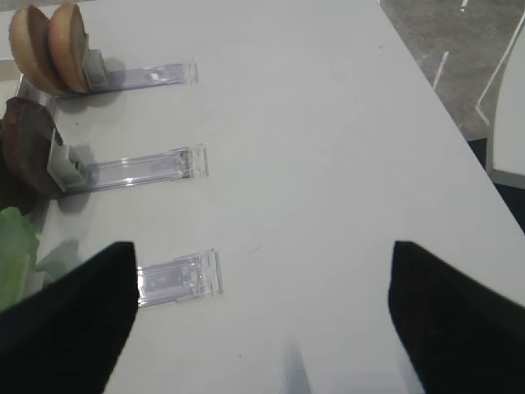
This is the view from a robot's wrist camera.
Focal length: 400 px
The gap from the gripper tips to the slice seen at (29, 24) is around 36.6 cm.
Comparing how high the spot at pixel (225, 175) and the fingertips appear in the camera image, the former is higher.
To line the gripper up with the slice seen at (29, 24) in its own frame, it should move 21.1 cm left and 6.9 cm up.
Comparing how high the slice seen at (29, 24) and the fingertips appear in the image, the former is higher.
